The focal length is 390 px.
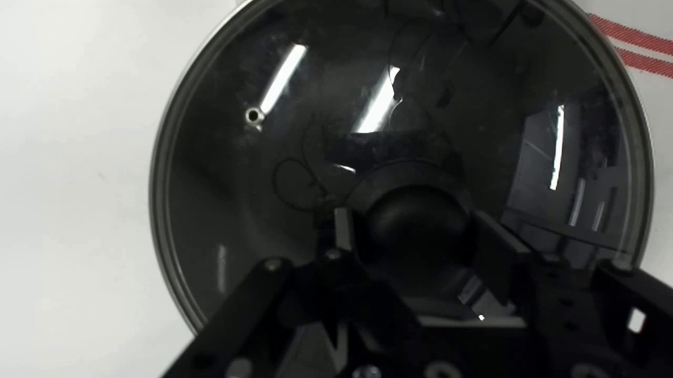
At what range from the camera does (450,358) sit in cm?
7.6

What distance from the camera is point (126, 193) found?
12.67 inches

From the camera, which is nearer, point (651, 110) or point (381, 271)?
point (381, 271)

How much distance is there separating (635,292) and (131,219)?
33.7 centimetres

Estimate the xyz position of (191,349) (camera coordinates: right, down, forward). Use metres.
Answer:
(-0.033, 0.035, 0.085)

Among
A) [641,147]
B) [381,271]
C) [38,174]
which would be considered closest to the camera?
[381,271]

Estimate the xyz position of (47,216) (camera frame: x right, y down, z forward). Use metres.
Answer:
(-0.246, 0.021, 0.326)

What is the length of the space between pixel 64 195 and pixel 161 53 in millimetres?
145

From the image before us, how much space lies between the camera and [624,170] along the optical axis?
0.682 feet

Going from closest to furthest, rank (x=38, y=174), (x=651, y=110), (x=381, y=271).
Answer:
(x=381, y=271), (x=651, y=110), (x=38, y=174)

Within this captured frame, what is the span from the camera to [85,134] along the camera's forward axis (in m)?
0.313

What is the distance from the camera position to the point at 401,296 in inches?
6.30

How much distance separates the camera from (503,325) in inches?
3.86

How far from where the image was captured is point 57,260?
0.333 meters

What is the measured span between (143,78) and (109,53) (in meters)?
0.031

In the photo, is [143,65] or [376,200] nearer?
[376,200]

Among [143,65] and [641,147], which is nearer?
[641,147]

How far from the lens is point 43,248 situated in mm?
331

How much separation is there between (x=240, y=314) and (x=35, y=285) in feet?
1.128

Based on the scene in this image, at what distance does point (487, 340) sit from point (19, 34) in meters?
0.383

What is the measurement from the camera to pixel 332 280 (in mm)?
113

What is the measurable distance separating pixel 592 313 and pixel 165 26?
1.050 ft

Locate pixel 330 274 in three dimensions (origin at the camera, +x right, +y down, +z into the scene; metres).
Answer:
(-0.002, 0.025, 0.116)
